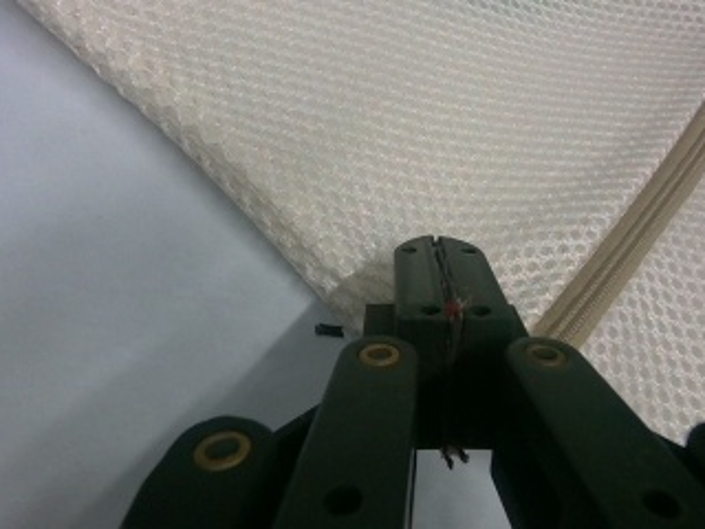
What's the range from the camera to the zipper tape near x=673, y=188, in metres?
0.14 metres

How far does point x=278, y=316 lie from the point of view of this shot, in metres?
0.11 metres

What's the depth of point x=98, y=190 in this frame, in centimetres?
11 centimetres

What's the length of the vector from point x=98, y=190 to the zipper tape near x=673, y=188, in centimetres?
16 centimetres

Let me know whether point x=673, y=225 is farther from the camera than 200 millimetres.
no

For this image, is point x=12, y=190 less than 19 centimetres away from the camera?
yes

